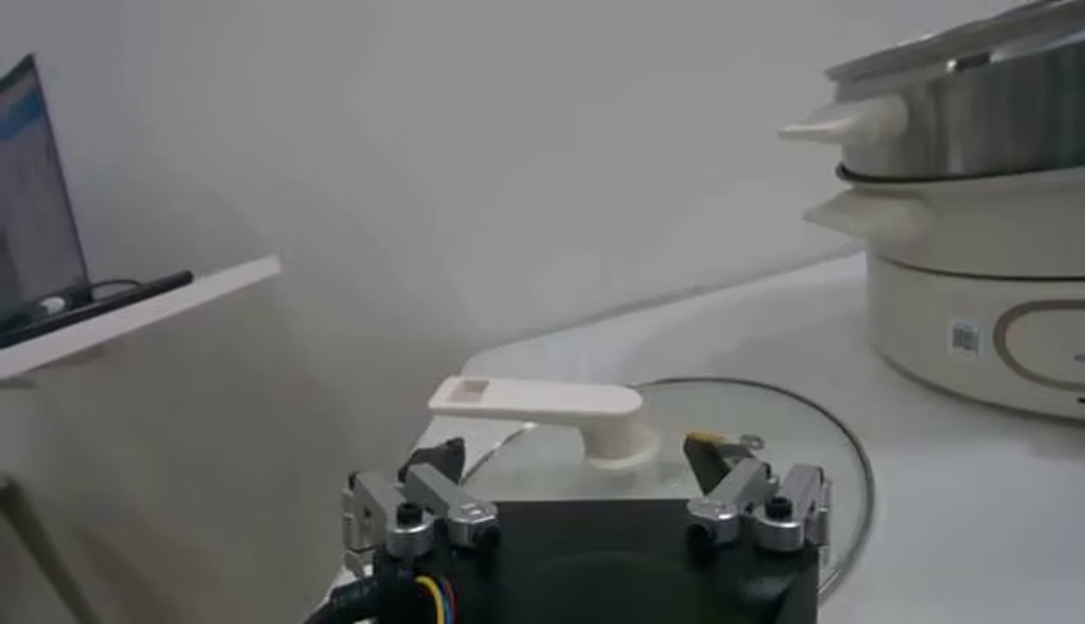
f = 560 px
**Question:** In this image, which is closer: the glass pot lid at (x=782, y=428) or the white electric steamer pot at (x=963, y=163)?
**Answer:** The white electric steamer pot

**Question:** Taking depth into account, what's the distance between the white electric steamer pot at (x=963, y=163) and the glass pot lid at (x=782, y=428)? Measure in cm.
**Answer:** 19.4 cm

